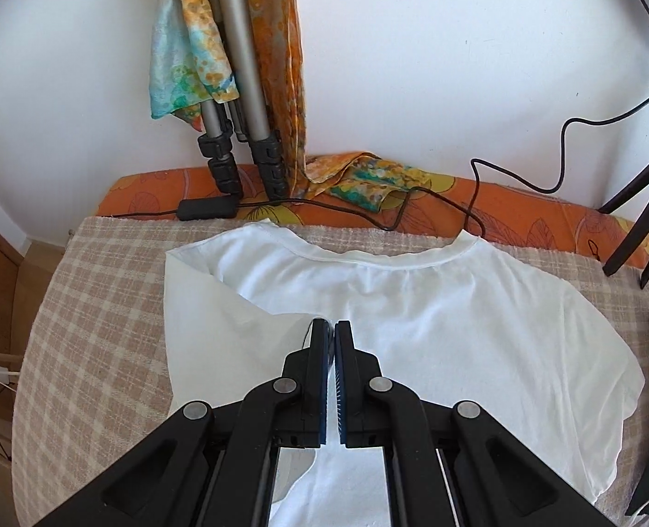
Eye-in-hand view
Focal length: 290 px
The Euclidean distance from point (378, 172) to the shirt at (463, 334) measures 16 cm.
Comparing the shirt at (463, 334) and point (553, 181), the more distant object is point (553, 181).
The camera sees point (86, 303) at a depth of 22 cm.
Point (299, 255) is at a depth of 22 cm.
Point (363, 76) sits 19 cm from the camera.
